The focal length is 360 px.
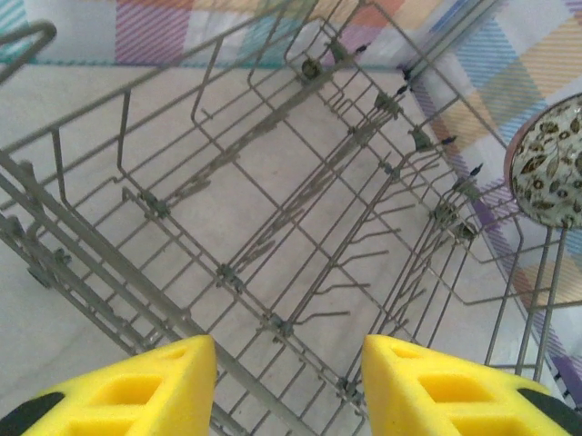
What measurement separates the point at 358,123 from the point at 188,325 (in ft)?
1.763

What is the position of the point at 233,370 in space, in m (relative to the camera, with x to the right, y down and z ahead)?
(-0.023, 0.065, 0.154)

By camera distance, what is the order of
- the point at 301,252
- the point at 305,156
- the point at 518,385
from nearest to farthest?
the point at 518,385 < the point at 301,252 < the point at 305,156

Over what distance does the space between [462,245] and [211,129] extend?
438 millimetres

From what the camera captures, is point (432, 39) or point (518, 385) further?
point (432, 39)

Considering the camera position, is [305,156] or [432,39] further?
[432,39]

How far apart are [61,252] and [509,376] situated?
1.171 feet

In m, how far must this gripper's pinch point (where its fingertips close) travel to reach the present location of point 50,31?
0.196

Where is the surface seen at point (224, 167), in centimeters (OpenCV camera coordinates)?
(-8.1, -6.8, 47.0)

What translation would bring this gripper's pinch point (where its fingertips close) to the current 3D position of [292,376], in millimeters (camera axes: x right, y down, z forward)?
(7, 145, 314)

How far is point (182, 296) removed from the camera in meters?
0.387

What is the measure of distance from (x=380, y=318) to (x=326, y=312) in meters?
0.087

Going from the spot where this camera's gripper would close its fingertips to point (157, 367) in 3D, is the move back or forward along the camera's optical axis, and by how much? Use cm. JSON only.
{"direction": "back", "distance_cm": 2.1}

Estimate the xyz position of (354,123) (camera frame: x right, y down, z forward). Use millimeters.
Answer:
(117, -165, 613)

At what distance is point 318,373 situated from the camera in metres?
0.396

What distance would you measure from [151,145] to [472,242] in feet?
1.757

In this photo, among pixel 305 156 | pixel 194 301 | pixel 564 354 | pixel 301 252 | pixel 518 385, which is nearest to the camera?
pixel 518 385

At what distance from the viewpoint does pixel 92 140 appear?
40.7 centimetres

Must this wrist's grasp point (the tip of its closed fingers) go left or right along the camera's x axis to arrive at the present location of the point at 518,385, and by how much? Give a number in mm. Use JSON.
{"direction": "right", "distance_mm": 41}

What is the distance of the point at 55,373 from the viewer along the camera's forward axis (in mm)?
315

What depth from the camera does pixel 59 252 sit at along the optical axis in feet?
1.054

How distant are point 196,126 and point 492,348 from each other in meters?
0.530

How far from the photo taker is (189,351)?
7.9 cm

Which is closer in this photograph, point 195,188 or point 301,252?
point 195,188

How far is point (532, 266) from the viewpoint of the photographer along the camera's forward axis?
67.2 cm

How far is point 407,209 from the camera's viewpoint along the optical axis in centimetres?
59.3

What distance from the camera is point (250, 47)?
0.539m
